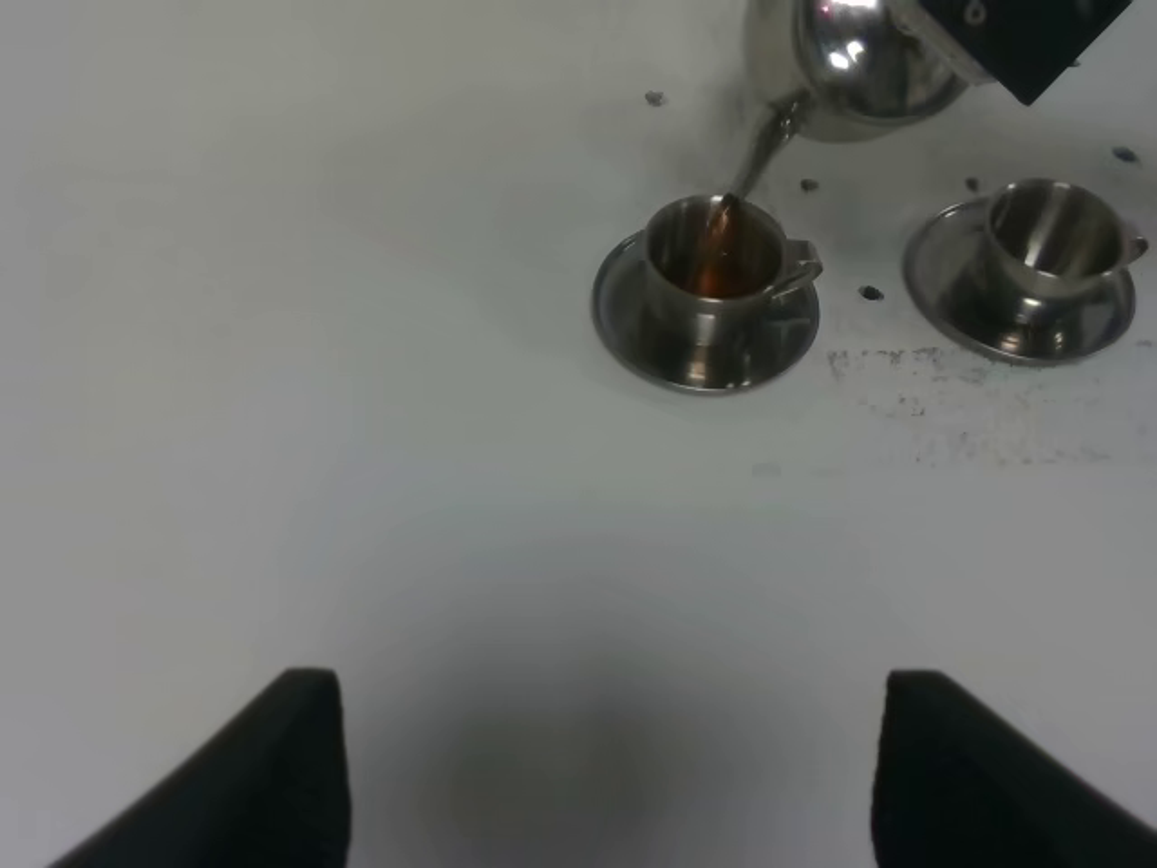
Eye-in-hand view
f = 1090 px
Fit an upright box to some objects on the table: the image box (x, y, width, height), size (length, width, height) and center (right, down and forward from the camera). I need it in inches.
metal saucer: [904, 199, 231, 168], [3.5, 2.5, 0.6], [6.9, -2.2, 17.7] in

